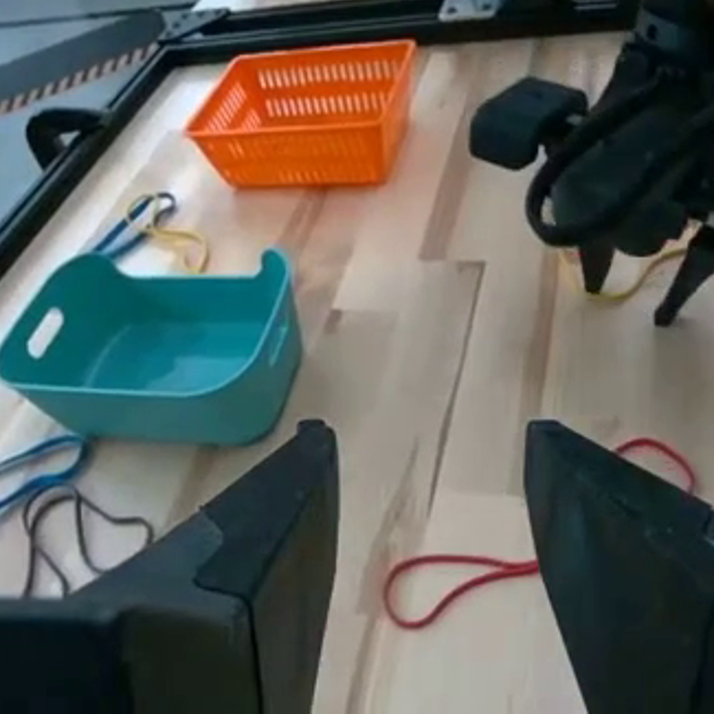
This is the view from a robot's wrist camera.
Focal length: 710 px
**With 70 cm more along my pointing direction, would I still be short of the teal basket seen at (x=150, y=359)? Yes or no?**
no

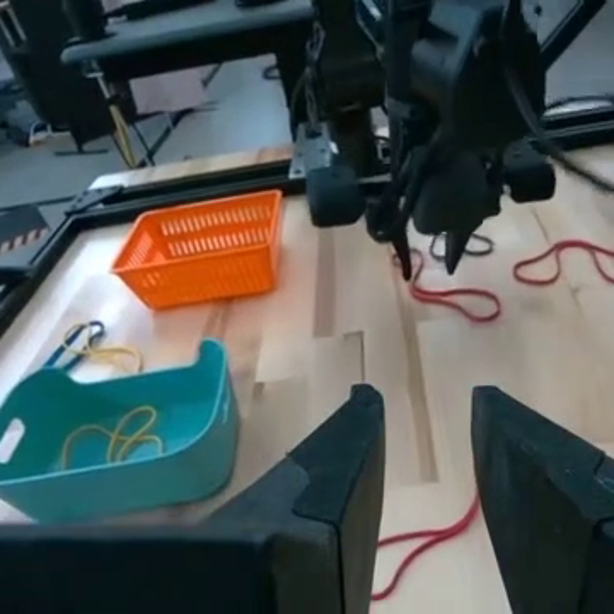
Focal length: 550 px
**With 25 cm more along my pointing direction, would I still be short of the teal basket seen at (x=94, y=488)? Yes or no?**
no

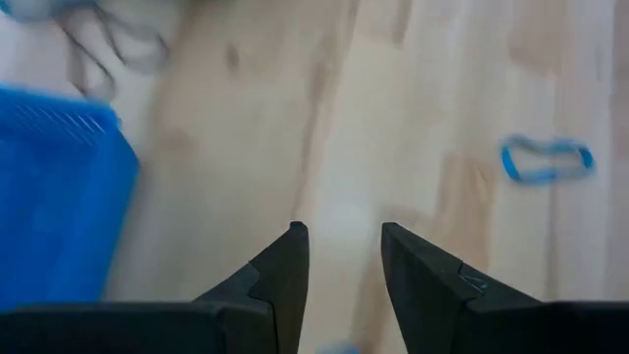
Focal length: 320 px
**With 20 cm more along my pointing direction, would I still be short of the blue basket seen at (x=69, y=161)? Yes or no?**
no

